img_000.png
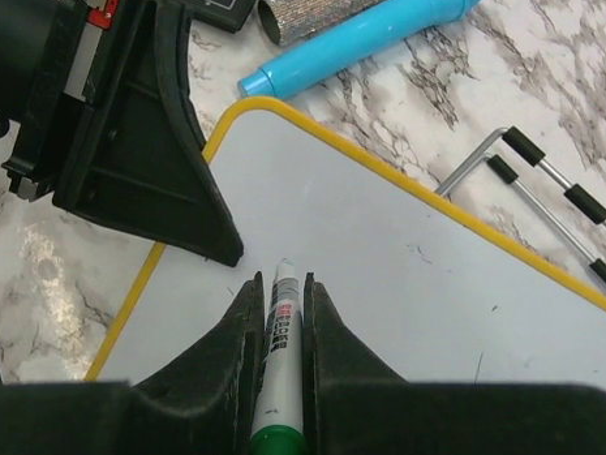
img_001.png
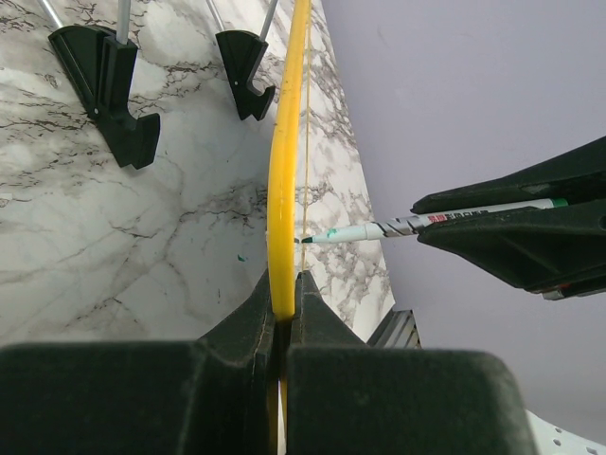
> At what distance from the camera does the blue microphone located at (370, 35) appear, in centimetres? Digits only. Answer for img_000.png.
41.0
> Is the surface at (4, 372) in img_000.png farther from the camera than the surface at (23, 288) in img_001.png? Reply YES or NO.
YES
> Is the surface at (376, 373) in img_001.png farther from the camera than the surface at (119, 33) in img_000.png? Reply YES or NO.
NO
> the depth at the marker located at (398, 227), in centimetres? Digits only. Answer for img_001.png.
19.2
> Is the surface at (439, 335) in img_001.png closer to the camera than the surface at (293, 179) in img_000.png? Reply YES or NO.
NO
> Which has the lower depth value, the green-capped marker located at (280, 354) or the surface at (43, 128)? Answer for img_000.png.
green-capped marker located at (280, 354)
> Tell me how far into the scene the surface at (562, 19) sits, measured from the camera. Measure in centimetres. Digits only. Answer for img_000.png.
47.7
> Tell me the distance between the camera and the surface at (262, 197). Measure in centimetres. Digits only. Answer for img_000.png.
24.5
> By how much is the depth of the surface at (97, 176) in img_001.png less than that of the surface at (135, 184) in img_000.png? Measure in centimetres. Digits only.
3.0
